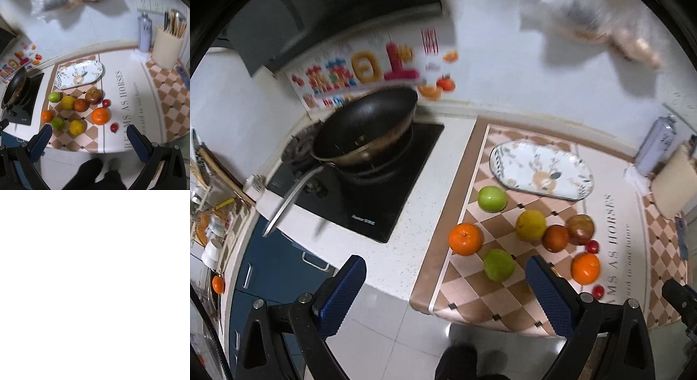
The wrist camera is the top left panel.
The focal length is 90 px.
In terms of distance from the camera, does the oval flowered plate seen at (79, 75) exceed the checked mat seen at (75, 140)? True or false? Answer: True.
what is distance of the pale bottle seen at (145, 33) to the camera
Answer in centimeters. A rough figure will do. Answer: 34
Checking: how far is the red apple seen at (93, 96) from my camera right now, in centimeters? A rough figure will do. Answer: 34
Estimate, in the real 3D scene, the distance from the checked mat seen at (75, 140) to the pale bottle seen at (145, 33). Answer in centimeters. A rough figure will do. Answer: 61
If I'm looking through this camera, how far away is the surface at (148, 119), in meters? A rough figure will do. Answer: 0.29
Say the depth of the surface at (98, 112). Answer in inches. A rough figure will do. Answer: 12
